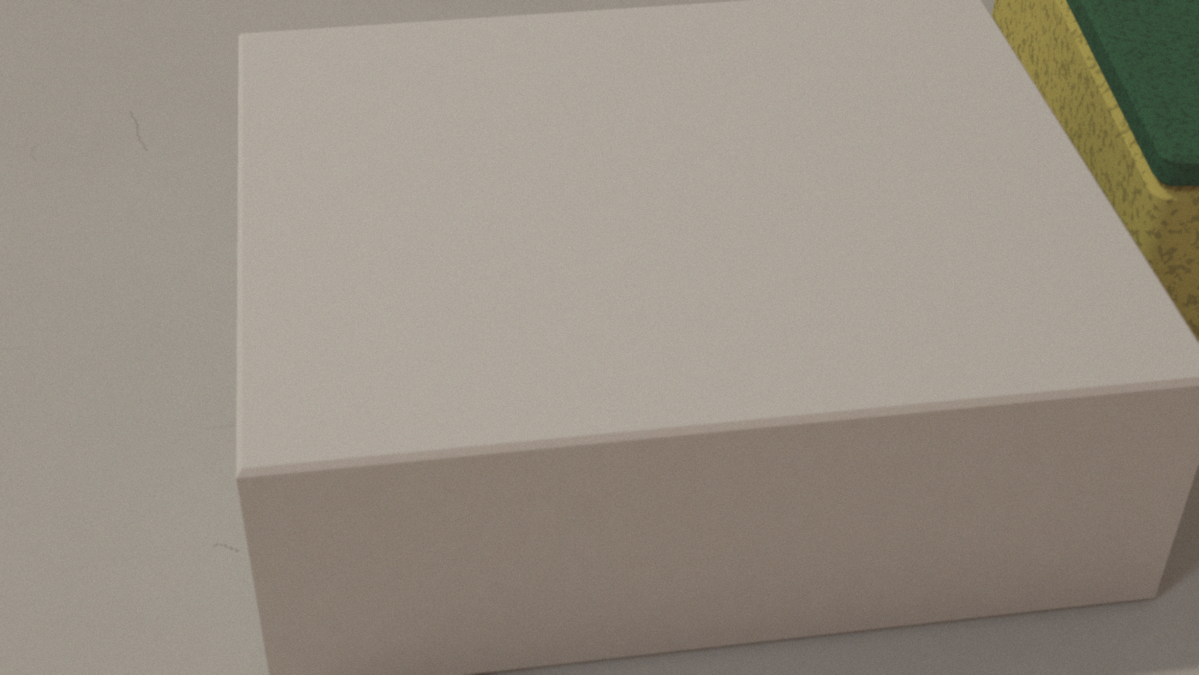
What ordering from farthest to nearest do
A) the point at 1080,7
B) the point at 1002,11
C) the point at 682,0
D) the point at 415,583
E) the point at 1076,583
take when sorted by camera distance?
the point at 682,0
the point at 1002,11
the point at 1080,7
the point at 1076,583
the point at 415,583

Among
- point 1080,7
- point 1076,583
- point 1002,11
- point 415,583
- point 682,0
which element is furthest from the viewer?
point 682,0

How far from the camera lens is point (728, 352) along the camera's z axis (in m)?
0.23

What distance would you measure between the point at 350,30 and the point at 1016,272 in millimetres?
116

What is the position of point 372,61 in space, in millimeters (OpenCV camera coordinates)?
(-36, -44, 282)

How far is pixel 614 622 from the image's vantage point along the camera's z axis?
0.24m

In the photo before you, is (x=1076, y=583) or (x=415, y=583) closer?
(x=415, y=583)

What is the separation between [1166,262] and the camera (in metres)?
0.28

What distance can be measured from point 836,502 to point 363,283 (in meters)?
0.07

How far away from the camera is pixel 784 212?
9.92 inches

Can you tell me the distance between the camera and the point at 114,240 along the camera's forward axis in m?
0.32

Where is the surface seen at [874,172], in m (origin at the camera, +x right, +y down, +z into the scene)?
(0.041, -0.024, 0.260)

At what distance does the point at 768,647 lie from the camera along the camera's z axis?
24.6 centimetres

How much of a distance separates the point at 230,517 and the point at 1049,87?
17.0 centimetres

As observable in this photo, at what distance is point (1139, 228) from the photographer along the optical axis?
0.28 m

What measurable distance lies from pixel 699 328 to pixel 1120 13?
0.12 m

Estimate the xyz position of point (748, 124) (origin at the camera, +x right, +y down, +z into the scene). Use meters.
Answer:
(0.023, -0.033, 0.269)

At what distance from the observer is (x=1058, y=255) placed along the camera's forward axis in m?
0.24

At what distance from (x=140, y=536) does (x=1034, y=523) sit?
12.9cm

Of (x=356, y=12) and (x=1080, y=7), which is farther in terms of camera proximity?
(x=356, y=12)

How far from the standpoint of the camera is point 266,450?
21.3cm

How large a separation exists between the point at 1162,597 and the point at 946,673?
3.6 cm

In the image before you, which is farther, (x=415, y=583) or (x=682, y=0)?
(x=682, y=0)
